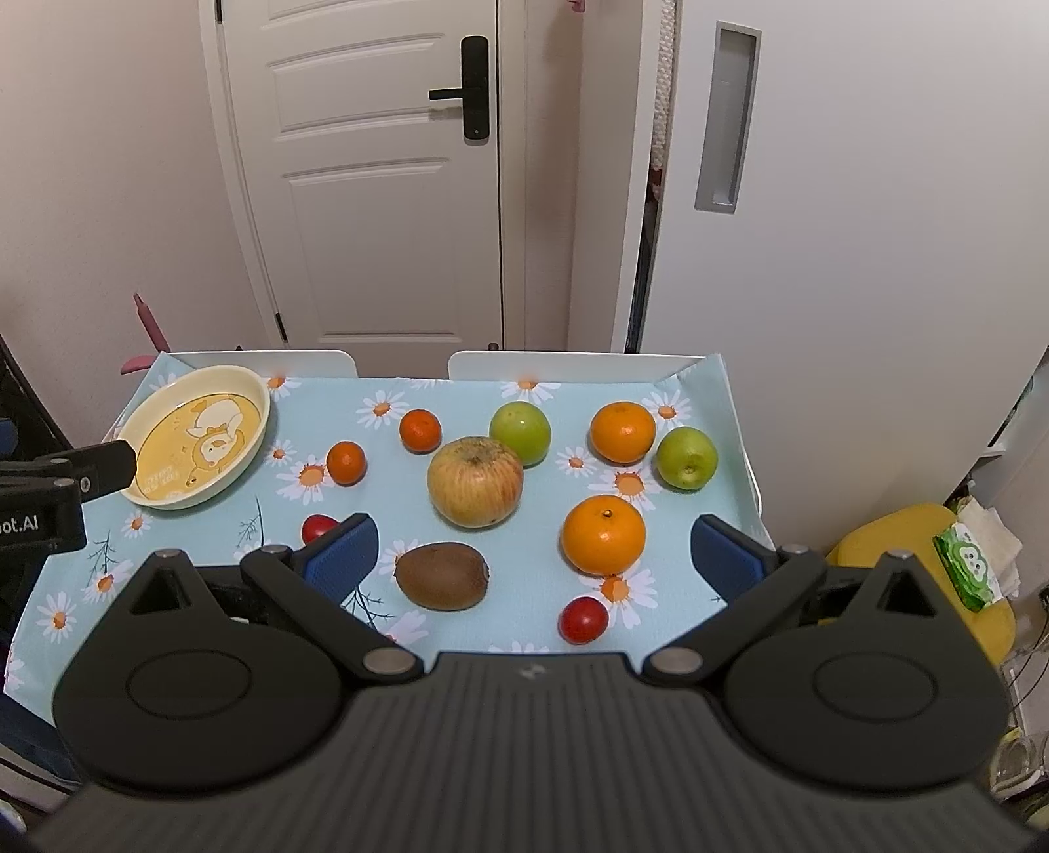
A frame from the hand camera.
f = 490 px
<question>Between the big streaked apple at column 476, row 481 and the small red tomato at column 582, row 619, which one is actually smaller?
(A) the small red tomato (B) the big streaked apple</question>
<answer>(A) the small red tomato</answer>
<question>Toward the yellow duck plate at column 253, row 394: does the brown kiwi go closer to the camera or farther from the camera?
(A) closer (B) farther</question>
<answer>(B) farther</answer>
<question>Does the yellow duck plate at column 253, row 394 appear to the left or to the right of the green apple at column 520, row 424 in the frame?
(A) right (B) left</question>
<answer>(B) left</answer>
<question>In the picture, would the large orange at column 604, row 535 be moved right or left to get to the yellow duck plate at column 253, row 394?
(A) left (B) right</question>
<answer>(A) left</answer>
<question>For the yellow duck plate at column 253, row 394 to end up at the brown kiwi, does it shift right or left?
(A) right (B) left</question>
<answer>(A) right</answer>
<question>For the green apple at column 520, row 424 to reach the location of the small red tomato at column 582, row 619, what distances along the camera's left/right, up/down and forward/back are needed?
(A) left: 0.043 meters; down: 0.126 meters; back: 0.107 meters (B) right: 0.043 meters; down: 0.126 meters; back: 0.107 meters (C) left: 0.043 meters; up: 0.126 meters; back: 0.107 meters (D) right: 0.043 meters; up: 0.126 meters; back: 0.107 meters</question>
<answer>(B) right: 0.043 meters; down: 0.126 meters; back: 0.107 meters</answer>
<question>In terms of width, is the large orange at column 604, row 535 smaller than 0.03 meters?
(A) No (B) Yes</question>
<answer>(A) No</answer>
